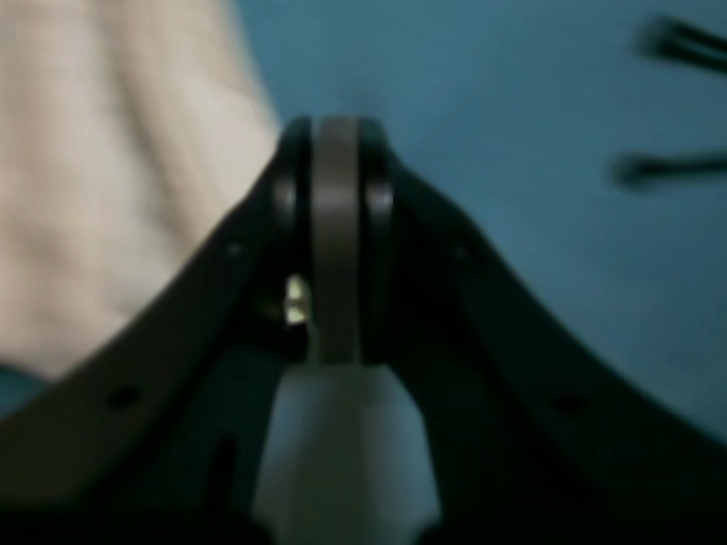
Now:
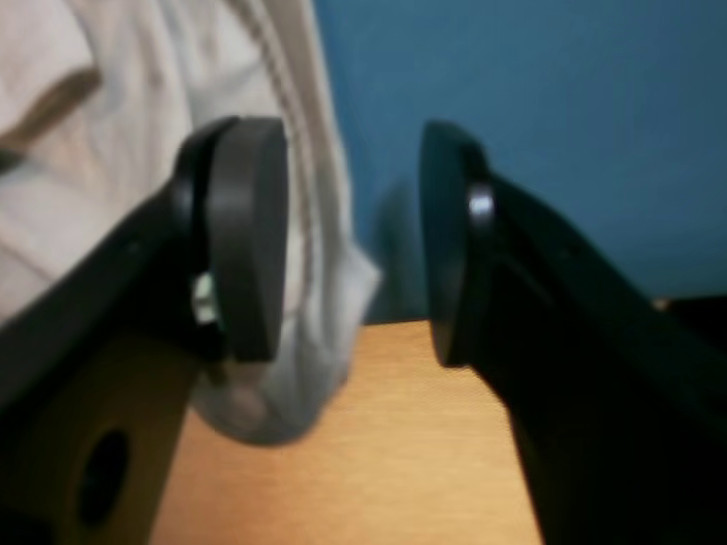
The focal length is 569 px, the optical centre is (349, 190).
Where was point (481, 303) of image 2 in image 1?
on the gripper
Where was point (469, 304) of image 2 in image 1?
on the gripper
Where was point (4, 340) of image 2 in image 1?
on the gripper
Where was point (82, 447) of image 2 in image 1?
on the gripper
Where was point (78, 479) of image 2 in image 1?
on the gripper
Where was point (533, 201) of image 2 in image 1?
on the gripper
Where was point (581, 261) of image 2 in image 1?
on the gripper
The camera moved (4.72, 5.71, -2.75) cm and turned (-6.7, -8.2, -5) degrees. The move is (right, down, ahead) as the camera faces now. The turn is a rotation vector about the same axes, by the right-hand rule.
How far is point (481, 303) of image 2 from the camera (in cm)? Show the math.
In image 1: it moves with the camera, so can't triangulate
Depth by eye ≈ 8.8 cm
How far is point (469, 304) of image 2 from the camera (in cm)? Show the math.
In image 1: it moves with the camera, so can't triangulate
Depth by eye ≈ 8.8 cm
